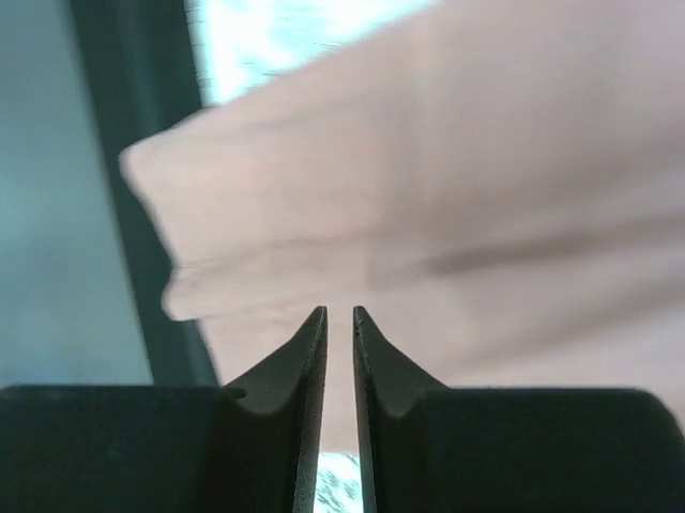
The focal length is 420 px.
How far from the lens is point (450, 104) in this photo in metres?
0.19

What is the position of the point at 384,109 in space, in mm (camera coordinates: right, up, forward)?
(20, 73, 201)

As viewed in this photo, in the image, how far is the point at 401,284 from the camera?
223mm

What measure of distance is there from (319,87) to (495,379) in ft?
0.57

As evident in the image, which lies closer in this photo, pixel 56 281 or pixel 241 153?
pixel 241 153

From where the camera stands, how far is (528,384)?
8.03 inches

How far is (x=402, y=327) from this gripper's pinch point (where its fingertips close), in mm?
89

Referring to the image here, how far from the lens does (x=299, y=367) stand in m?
0.09

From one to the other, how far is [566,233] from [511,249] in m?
0.02

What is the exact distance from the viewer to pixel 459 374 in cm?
22.0

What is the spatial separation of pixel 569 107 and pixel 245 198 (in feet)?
0.58

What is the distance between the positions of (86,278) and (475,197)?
349 mm

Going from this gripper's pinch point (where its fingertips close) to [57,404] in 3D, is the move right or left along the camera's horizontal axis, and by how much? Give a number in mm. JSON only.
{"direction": "left", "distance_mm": 21}

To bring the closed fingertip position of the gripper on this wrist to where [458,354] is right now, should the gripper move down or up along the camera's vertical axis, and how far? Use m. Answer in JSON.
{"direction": "down", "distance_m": 0.029}

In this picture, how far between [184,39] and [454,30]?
6.40 inches

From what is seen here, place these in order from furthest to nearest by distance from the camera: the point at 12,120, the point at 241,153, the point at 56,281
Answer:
the point at 56,281
the point at 12,120
the point at 241,153

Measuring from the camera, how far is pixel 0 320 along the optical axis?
499mm

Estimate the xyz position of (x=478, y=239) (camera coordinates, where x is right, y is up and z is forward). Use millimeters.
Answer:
(64, 10, 196)

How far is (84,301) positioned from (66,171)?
0.400 feet

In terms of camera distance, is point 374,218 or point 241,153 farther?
point 241,153

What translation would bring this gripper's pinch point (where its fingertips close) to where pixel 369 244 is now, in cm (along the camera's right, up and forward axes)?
(1.6, 2.8, 7.6)

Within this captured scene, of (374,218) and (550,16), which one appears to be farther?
(374,218)

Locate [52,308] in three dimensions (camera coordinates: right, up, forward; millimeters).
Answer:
(-295, -48, 423)

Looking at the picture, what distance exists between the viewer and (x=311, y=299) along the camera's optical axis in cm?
25.5

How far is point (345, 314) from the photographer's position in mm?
246

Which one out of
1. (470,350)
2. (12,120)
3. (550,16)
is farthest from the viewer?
(12,120)

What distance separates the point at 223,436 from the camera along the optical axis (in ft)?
0.13
